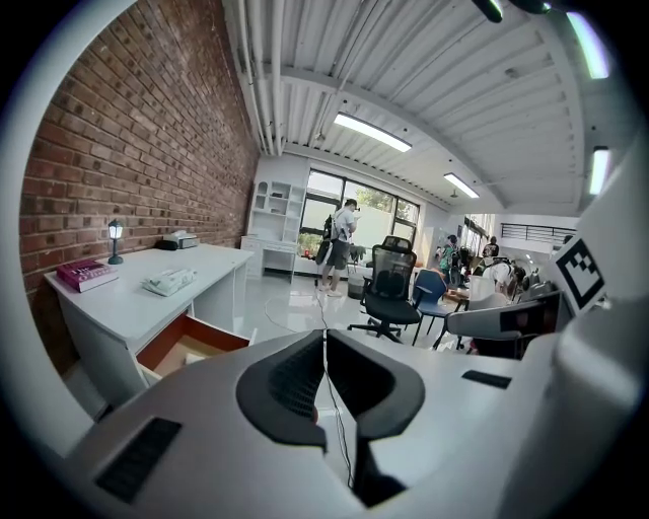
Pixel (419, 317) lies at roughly 1.183 meters from the camera.
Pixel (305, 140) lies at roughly 2.662 meters from the camera.
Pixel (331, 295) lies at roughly 2.509 meters from the camera.
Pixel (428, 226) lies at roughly 4.090 meters from the camera.
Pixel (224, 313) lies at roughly 0.973 meters from the camera.
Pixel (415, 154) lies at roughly 2.383 meters from the camera.
